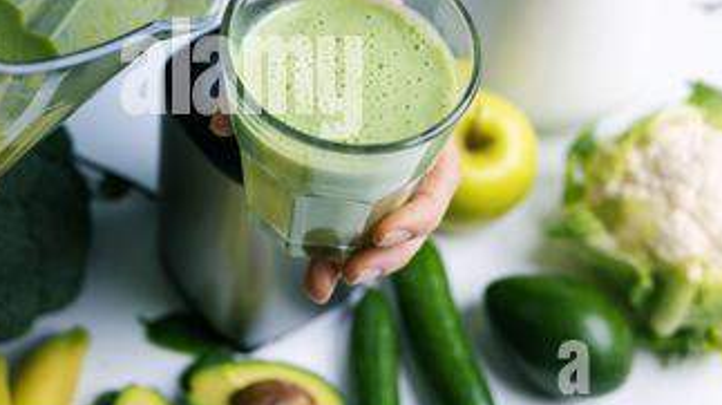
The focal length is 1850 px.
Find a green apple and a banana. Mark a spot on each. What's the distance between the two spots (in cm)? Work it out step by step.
Green apple: at (492, 157), depth ≈ 121.6 cm
Banana: at (50, 377), depth ≈ 113.6 cm
Offset in the image plane ≈ 31.1 cm
Depth offset = 121.6 - 113.6 = 8.0 cm
Distance = √(offset in the image plane² + depth offset²) = √(31.1² + 8.0²) = 32.1 cm
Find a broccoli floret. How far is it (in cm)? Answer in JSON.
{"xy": [10, 253], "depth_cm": 114.6}
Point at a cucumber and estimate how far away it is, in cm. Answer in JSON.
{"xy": [441, 338], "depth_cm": 116.3}
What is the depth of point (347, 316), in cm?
119.8
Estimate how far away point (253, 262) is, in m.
1.135
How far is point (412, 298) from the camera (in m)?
1.182
